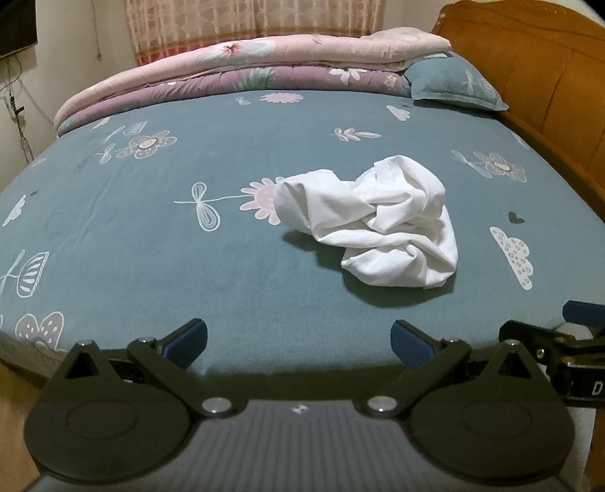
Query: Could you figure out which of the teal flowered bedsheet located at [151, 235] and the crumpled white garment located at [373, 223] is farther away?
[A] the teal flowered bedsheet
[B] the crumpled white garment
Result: [A]
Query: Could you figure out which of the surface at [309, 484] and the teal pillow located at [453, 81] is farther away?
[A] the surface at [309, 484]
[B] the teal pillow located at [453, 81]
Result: [B]
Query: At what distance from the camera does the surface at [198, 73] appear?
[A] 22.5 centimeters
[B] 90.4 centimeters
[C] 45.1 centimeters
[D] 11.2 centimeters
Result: [B]
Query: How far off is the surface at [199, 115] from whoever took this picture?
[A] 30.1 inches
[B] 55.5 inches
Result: [A]
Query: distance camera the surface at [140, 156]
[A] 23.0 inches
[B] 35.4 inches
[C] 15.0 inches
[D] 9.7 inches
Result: [A]
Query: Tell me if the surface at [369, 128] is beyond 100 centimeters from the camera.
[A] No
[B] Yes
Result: [A]
